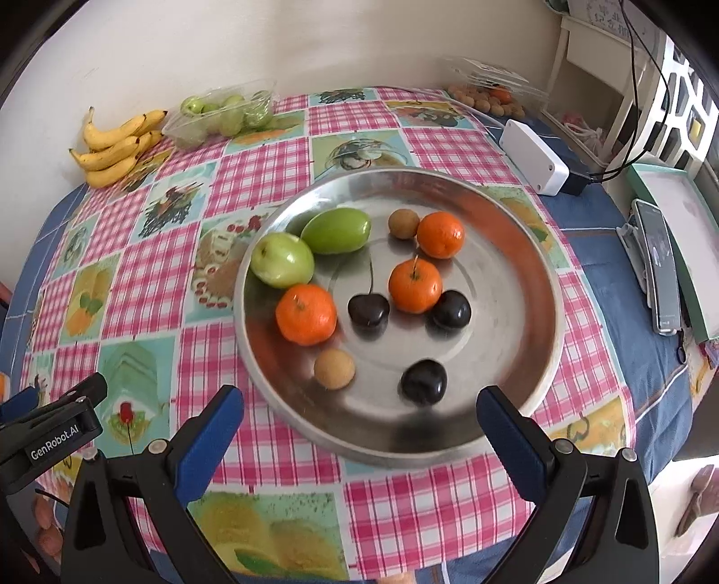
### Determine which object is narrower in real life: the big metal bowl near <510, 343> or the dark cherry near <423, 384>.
the dark cherry

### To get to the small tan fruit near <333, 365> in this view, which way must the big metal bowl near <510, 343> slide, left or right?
left

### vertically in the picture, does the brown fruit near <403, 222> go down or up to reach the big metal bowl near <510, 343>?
down

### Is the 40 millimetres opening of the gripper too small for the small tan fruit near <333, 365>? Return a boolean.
false

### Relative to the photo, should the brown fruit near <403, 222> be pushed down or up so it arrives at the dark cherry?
down

